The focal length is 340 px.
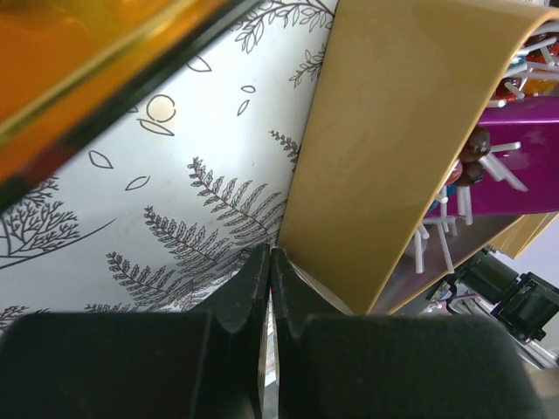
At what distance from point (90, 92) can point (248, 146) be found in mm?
50

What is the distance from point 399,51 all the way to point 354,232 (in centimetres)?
5.7

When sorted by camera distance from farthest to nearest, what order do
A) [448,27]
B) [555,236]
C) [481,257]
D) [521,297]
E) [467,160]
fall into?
1. [555,236]
2. [481,257]
3. [521,297]
4. [467,160]
5. [448,27]

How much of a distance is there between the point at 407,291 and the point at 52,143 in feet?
0.557

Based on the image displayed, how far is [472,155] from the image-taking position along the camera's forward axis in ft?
0.441

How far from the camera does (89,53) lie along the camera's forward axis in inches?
2.50

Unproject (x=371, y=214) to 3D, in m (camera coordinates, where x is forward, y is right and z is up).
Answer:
(0.109, 0.032, -0.001)

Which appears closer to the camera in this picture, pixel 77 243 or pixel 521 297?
pixel 77 243

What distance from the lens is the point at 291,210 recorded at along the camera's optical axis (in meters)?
0.138

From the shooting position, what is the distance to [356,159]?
0.107m

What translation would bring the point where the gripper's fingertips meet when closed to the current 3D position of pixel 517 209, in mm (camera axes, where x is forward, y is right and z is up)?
(26, 128, 19)

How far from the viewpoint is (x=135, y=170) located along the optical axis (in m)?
0.090

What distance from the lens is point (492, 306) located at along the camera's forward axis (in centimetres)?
51.4

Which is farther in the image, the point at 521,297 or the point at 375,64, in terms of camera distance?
the point at 521,297

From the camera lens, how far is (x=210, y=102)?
3.61 inches

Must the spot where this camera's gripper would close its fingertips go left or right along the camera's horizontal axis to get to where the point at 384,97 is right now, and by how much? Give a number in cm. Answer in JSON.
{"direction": "right", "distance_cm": 3.2}

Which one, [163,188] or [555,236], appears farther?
[555,236]

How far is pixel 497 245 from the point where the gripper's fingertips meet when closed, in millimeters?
295

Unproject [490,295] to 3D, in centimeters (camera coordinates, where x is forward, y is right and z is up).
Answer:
(50.1, 32.2, -12.2)

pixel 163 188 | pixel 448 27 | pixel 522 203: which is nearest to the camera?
pixel 448 27

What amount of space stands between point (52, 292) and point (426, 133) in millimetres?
112

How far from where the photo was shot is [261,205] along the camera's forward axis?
0.132 metres

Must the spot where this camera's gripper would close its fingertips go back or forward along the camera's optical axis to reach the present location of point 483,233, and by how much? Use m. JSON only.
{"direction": "forward", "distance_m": 0.077}

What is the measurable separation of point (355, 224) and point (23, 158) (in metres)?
0.092

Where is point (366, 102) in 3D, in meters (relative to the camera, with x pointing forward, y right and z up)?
(0.099, 0.027, 0.032)

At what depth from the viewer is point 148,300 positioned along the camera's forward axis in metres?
0.123

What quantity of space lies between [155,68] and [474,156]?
0.122 metres
